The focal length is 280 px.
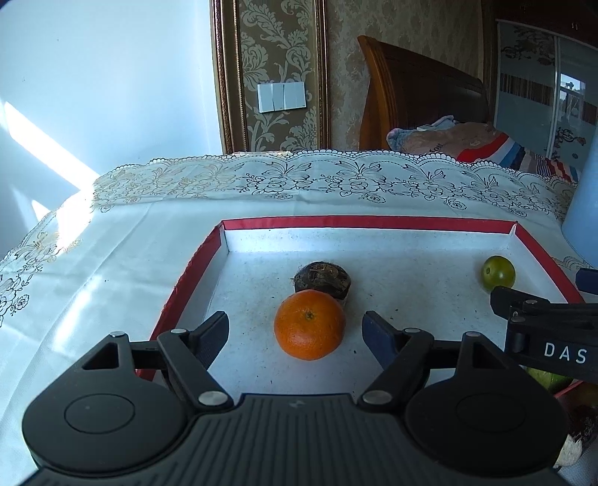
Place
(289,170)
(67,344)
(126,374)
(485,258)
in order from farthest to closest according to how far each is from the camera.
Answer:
1. (289,170)
2. (485,258)
3. (67,344)
4. (126,374)

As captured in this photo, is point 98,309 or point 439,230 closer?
point 98,309

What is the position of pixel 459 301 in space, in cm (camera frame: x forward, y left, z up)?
(19.8, -13.4, -4.2)

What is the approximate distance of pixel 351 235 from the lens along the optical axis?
252mm

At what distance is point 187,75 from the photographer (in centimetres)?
60.3

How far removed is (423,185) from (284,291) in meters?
0.30

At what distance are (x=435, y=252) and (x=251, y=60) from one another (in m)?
0.72

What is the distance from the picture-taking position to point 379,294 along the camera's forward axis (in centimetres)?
21.2

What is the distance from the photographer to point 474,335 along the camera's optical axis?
8.6 cm

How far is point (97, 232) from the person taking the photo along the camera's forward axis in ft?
1.03

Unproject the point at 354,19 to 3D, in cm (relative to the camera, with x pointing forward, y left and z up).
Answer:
(82.2, -23.5, 92.4)

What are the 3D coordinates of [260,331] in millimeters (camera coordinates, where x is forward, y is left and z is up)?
(188, 24, -57)

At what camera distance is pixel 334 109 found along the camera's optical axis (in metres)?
0.98

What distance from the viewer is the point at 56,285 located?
0.23 m

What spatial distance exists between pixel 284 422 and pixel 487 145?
152.4cm

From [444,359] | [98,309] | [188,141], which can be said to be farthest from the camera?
[188,141]

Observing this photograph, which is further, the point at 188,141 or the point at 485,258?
the point at 188,141

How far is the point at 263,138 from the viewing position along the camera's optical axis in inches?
31.70

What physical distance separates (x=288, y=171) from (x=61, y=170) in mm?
626

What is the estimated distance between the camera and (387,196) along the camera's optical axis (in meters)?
0.36

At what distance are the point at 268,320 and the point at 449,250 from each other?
0.619ft

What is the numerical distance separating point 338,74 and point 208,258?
99.4cm

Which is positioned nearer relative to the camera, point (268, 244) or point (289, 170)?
point (268, 244)
